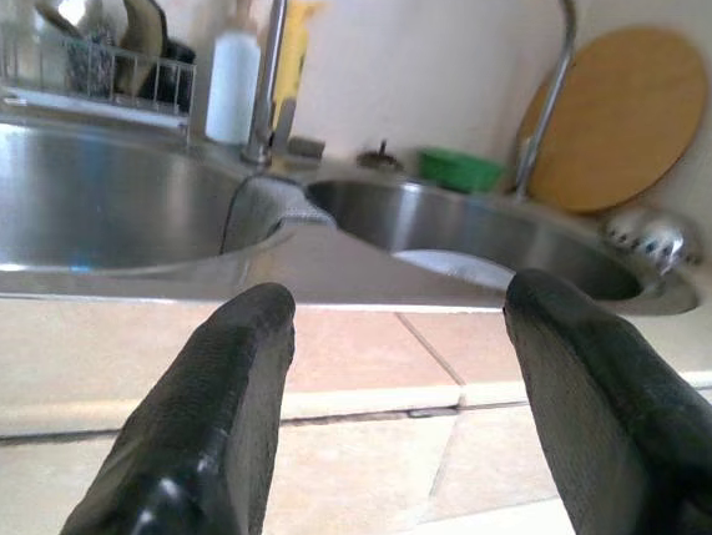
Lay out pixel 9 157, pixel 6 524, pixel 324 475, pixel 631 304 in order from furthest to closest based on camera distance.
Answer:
pixel 9 157 > pixel 631 304 > pixel 324 475 > pixel 6 524

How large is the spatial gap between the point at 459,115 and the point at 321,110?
0.238 meters

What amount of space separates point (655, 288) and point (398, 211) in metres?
0.334

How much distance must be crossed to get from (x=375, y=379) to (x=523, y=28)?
780 millimetres

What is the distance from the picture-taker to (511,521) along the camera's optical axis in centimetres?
26.3

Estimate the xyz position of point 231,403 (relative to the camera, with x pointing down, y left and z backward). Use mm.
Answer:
(17, 15, -61)

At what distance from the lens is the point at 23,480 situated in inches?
5.91

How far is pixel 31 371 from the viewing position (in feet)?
0.543

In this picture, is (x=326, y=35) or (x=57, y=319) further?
(x=326, y=35)

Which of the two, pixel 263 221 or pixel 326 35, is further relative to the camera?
pixel 326 35

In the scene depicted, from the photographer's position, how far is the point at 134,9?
0.545 meters

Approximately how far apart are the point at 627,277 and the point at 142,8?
608mm

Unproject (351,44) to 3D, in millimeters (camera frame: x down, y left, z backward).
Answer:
(-317, 7, -712)

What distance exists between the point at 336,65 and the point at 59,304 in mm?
601

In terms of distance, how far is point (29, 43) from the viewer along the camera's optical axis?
541 mm

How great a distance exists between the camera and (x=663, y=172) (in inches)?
26.48

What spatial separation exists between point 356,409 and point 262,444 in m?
0.123

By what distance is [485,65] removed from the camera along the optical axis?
80.7 cm

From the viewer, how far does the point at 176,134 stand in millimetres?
619

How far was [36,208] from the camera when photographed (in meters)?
0.540

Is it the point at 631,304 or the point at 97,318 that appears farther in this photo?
the point at 631,304

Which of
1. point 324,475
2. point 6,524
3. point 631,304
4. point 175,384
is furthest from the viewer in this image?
point 631,304

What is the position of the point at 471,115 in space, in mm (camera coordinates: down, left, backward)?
(-252, -192, -831)
